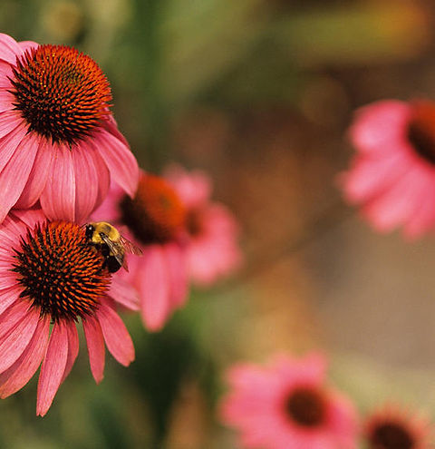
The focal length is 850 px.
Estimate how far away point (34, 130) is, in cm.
25.4
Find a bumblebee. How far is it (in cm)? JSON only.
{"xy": [111, 245], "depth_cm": 25.9}
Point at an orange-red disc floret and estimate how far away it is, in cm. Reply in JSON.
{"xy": [60, 92], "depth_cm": 26.1}
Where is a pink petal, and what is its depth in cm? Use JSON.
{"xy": [53, 368], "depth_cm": 23.3}
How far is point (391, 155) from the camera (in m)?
0.490
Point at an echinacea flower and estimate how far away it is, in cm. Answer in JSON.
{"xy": [154, 243], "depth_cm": 36.9}
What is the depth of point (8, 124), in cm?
24.9
